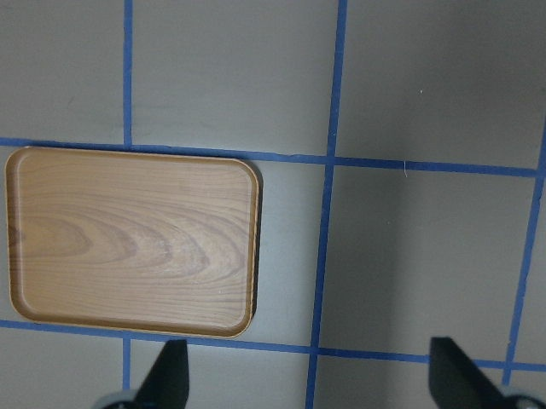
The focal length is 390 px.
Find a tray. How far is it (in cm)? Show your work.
Position in the image: (137, 242)
Edge pixels: (8, 234), (256, 249)
Span in pixels = √((256 − 8)² + (249 − 234)²) = 248 px
True span ≈ 31.4 cm
Depth = focal length × true span ÷ span in pixels = 390 × 31.4 ÷ 248 = 49.4 cm
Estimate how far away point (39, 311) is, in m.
0.512
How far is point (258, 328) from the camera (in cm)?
50.2
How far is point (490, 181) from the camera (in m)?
0.460
